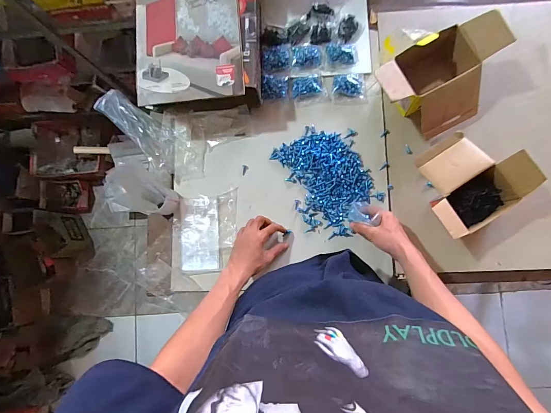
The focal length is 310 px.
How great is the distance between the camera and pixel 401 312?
0.308 meters

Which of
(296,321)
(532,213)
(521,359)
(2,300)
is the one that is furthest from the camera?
(2,300)

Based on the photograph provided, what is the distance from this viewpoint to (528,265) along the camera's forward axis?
0.601m

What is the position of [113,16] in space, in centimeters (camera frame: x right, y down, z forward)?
(-45.2, -53.7, 91.5)

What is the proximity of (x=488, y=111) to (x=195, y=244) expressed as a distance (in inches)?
28.08

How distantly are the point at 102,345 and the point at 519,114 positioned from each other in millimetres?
1821

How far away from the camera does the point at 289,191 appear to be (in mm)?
681

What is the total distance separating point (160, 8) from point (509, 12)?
2.509ft

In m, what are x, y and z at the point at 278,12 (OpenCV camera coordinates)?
(0.009, -0.449, 0.719)

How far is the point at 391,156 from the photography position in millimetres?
666

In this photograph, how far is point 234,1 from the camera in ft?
2.094

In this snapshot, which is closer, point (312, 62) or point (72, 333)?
point (312, 62)

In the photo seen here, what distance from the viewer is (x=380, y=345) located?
0.278 meters

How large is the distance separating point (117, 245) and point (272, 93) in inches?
47.20

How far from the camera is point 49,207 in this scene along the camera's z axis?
5.006 ft

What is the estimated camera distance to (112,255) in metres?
1.537

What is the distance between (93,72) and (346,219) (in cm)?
110.6

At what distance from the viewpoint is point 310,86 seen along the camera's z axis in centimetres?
68.4

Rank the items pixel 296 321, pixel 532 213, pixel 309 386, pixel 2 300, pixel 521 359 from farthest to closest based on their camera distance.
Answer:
pixel 2 300
pixel 521 359
pixel 532 213
pixel 296 321
pixel 309 386

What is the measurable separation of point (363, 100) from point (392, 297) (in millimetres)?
499

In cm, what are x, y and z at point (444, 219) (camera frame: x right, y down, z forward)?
(30.8, 2.3, 54.3)

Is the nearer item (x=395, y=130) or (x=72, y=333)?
(x=395, y=130)

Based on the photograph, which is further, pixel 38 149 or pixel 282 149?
pixel 38 149
